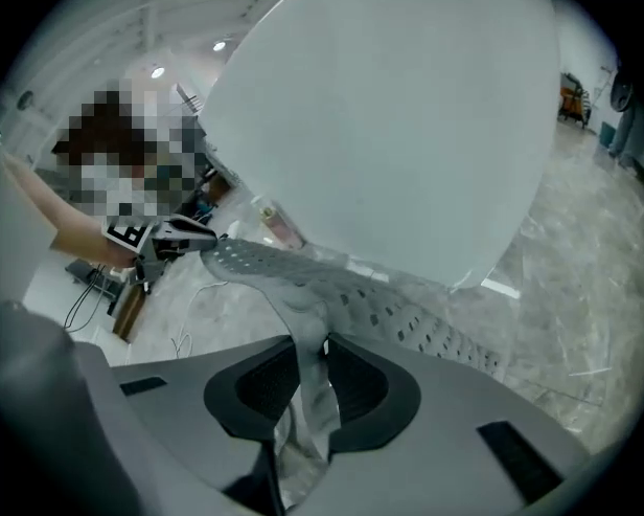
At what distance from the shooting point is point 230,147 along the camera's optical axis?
1.178ft

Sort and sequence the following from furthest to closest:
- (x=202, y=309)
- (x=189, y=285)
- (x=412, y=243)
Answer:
(x=189, y=285) > (x=202, y=309) > (x=412, y=243)

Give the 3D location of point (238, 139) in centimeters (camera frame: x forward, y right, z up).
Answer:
(31.8, -21.1, 30.1)

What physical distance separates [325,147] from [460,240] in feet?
0.93

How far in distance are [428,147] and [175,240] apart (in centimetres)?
39.4

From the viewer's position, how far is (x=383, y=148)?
0.609 feet

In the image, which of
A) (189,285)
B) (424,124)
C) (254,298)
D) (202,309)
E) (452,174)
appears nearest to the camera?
(424,124)

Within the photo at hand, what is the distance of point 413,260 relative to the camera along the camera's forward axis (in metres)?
0.34

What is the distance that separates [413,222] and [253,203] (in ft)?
1.49

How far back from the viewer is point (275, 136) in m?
0.26

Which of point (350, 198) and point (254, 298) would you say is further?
point (254, 298)

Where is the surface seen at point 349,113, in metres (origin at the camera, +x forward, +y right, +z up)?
(0.166, 0.038, 0.193)

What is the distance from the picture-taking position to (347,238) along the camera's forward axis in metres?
0.43

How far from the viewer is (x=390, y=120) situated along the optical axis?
0.15 metres

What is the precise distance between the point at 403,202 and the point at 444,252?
0.14 m

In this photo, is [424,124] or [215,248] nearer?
[424,124]

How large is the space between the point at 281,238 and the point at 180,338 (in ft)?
2.67

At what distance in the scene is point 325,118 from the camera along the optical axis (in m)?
0.19

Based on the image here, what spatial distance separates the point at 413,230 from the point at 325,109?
10.00 inches

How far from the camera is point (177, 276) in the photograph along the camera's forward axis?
3.730ft

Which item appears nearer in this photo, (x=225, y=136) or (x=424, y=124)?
(x=424, y=124)

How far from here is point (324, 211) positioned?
39.4 centimetres

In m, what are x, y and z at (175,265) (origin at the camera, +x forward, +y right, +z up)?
(1.364, -1.614, -0.088)
